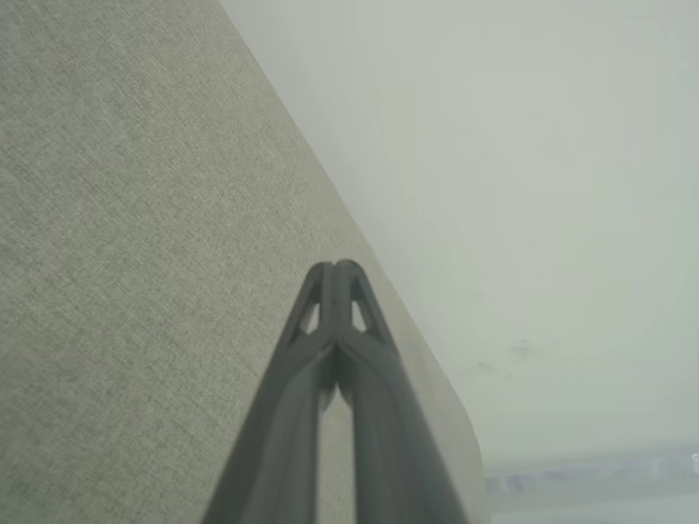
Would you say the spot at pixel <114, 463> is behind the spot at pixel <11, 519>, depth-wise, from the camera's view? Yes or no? Yes
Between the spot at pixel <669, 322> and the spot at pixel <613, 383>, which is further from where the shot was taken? The spot at pixel <613, 383>
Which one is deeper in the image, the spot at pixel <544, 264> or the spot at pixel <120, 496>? The spot at pixel <544, 264>
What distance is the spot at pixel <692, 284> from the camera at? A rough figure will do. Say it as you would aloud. Thirty inches
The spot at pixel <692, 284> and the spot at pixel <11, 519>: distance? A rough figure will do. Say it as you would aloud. Thirty-seven inches
